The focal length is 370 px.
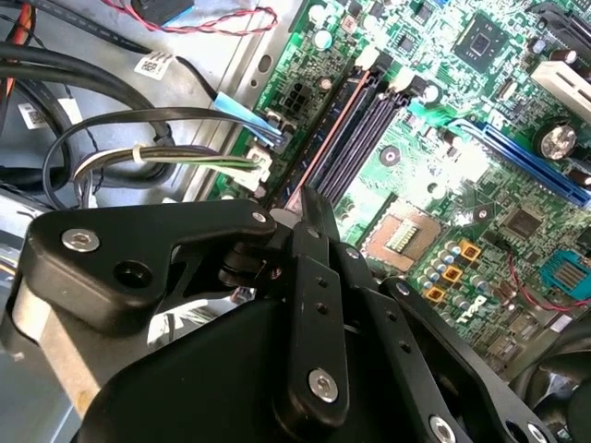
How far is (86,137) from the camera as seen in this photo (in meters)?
0.194

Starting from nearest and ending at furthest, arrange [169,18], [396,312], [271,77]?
[396,312], [169,18], [271,77]

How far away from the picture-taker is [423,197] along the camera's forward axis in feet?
0.726

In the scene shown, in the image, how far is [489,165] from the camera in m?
0.217

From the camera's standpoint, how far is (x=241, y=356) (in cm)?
7.0

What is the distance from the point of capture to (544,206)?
232mm

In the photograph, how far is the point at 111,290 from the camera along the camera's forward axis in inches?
2.45

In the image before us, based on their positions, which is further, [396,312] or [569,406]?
[569,406]

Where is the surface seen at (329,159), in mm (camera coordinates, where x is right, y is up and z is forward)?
(19, 34, 201)

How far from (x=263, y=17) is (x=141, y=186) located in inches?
4.46

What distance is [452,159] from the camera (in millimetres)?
213

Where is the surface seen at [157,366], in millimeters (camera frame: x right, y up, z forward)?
(-23, -24, 60)

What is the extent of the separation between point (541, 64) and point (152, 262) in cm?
22.1

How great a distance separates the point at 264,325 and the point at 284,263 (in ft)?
0.085

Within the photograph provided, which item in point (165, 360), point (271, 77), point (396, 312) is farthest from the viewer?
point (271, 77)

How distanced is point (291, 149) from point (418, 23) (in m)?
0.089

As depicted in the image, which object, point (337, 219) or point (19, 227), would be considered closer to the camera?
point (19, 227)

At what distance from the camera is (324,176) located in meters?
0.204

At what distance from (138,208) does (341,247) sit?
67 millimetres

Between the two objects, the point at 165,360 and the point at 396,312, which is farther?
the point at 396,312

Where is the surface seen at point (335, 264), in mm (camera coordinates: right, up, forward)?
(13, -14, 119)

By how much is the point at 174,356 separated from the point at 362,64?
0.157m

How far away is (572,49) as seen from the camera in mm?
189
